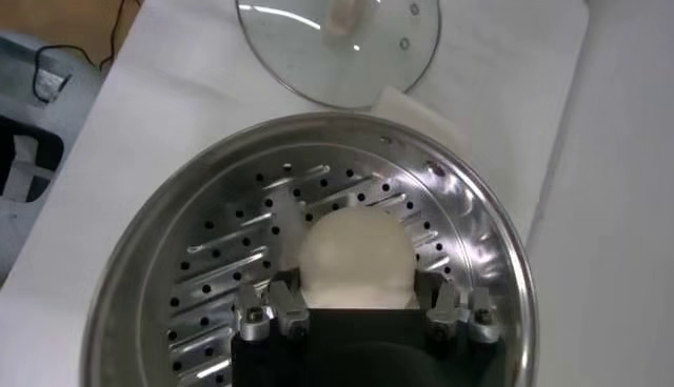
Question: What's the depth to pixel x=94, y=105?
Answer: 391 mm

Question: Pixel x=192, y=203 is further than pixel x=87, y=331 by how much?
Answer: 74 mm

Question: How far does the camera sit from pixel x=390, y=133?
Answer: 244 mm

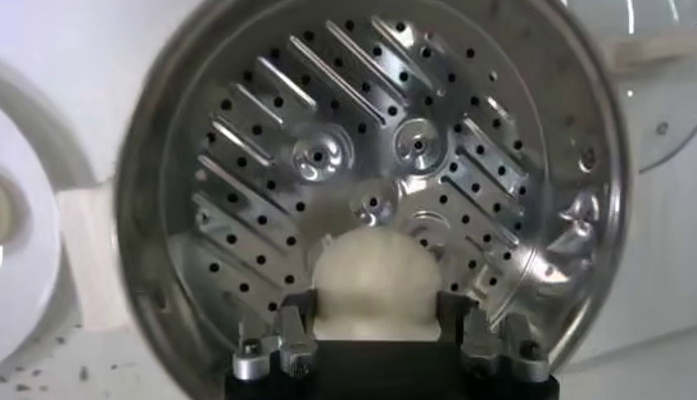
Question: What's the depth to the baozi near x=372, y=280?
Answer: 236 mm

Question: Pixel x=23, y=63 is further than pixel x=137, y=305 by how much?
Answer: 160 mm

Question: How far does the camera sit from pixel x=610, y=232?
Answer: 262 mm

